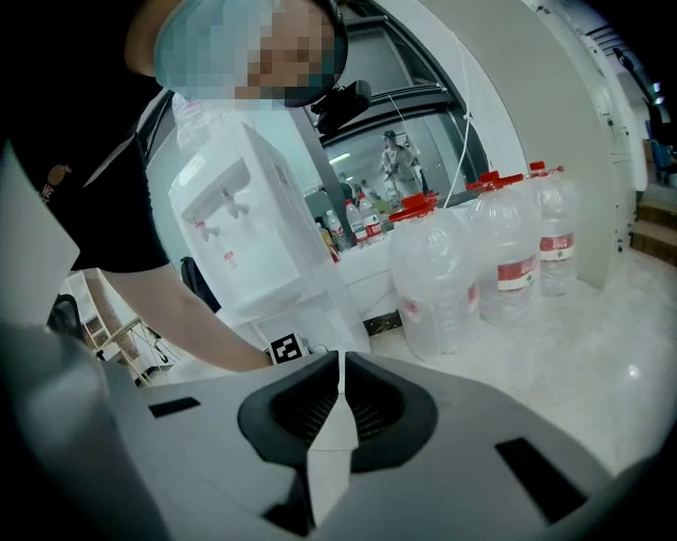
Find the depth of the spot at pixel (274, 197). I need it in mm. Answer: Approx. 299 mm
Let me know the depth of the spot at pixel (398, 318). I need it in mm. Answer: Approx. 689 mm
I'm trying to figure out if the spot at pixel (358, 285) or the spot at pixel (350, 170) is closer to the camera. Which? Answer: The spot at pixel (358, 285)
